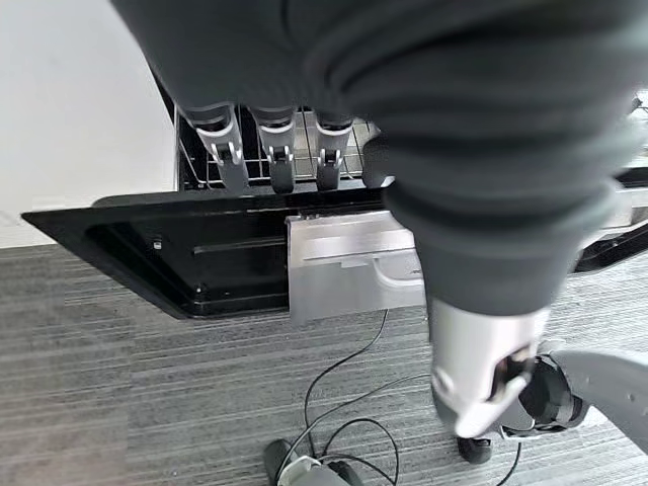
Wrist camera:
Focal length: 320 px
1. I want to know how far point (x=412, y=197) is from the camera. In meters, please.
Around 0.064 meters.
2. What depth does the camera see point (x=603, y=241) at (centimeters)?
I'd estimate 38.7 centimeters.
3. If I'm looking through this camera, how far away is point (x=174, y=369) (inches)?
27.7 inches, roughly.
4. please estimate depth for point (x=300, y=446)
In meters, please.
Point (x=300, y=446) sits about 0.671 meters away.
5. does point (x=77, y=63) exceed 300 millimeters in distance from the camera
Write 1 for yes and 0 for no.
1
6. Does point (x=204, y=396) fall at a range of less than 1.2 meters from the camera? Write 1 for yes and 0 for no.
1
